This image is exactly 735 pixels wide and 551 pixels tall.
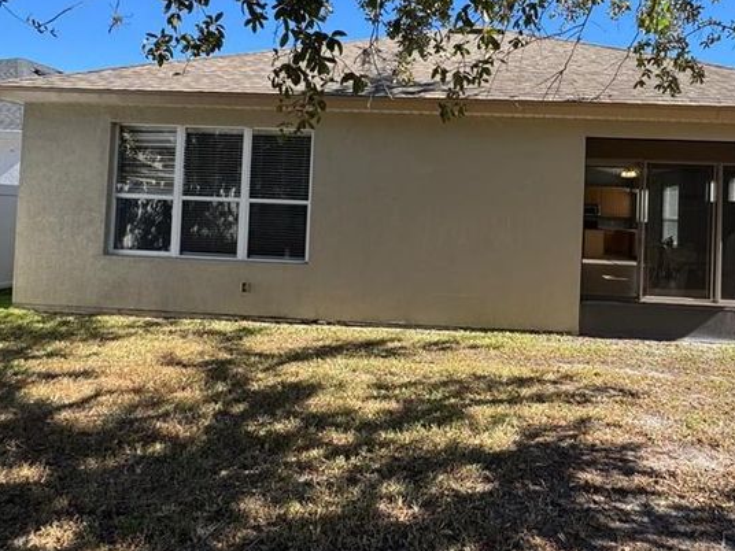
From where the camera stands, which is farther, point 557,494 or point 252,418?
point 252,418

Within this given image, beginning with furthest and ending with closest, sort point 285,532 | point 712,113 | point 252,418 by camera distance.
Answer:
point 712,113 → point 252,418 → point 285,532

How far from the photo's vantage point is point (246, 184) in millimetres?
9284

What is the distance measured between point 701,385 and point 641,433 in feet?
5.45

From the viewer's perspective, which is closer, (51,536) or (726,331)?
(51,536)

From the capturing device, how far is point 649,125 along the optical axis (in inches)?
313

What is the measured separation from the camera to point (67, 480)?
4.28 m

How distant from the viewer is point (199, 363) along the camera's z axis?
6899mm

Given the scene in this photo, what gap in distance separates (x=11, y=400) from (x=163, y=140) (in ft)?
15.3

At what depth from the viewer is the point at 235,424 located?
5.21 m

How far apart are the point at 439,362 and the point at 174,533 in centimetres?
379

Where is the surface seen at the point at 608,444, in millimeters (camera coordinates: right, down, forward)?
(1688, 1171, 4658)

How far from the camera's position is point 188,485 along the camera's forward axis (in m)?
4.16

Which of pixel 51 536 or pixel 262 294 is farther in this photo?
pixel 262 294

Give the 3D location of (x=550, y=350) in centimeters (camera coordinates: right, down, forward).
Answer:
(210, 84, 757)

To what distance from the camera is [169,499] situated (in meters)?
3.99

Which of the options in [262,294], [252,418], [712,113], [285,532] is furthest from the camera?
[262,294]

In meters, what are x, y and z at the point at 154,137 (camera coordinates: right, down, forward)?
(-2.89, -1.93, 9.54)

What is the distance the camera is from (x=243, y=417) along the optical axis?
5.36 metres

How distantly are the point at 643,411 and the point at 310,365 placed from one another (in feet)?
10.5

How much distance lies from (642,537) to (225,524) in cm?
211

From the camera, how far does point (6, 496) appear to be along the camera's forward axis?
13.4ft

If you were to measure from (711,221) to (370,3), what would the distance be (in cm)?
605
